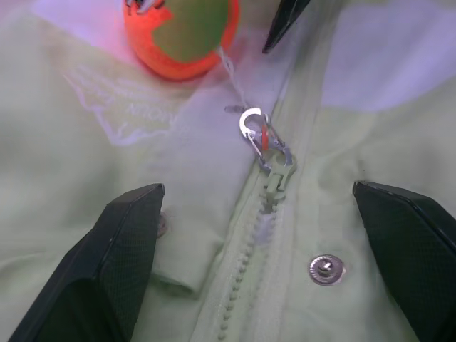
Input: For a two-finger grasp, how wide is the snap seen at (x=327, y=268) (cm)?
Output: 1.1 centimeters.
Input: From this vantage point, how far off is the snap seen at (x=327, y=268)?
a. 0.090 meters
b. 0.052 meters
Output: a
